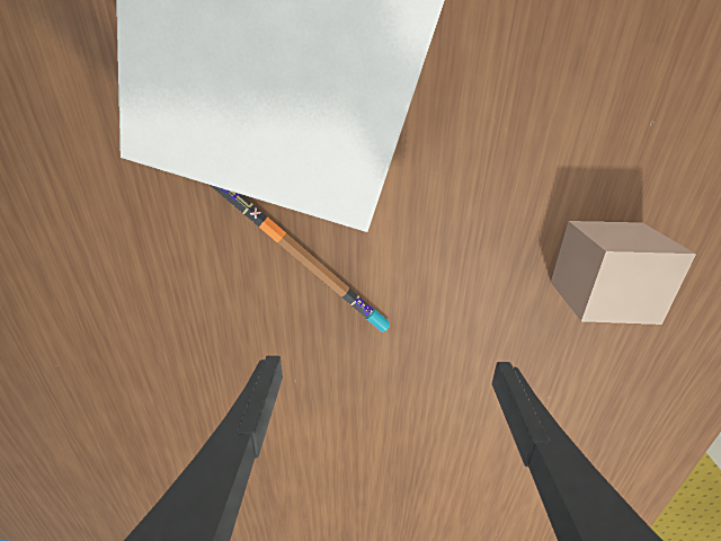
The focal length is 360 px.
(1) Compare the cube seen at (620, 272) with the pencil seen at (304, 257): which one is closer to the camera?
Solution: The cube
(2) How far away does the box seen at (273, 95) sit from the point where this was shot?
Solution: 9.7 centimetres
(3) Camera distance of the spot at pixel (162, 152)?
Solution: 10.6 centimetres
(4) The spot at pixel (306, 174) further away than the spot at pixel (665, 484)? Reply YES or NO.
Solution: NO
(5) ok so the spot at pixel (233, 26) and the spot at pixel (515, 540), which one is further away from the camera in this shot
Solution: The spot at pixel (515, 540)
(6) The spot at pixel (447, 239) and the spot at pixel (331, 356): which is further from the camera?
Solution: The spot at pixel (331, 356)
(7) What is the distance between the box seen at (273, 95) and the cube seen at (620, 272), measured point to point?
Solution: 15.7 centimetres
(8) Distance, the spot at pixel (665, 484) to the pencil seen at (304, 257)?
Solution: 32.4 centimetres
